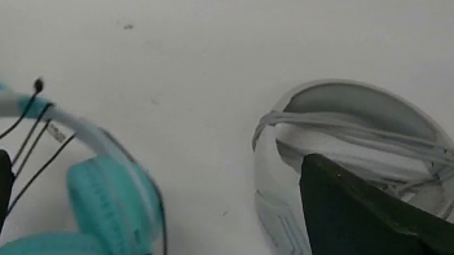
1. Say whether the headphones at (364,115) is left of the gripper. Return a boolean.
false
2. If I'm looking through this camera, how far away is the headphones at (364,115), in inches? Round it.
20 in
